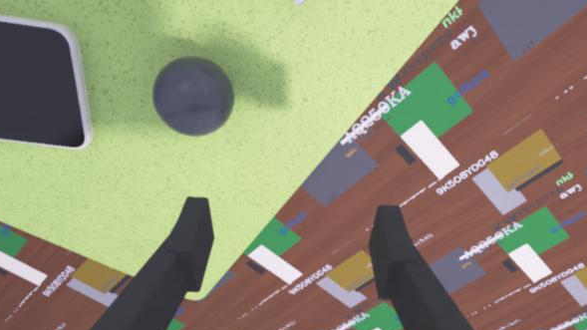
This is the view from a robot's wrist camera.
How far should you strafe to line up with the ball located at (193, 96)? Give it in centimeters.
For the ball located at (193, 96): 4.9 cm to the left.
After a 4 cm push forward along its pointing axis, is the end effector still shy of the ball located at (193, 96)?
Yes.
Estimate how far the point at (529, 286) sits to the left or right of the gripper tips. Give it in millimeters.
206 mm to the right or so.
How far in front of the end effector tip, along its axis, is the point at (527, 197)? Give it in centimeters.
Roughly 10.2 cm ahead of the tips.
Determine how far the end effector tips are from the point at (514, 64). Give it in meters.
Around 0.172 m, I'd say.
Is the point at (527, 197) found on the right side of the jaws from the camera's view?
Yes.
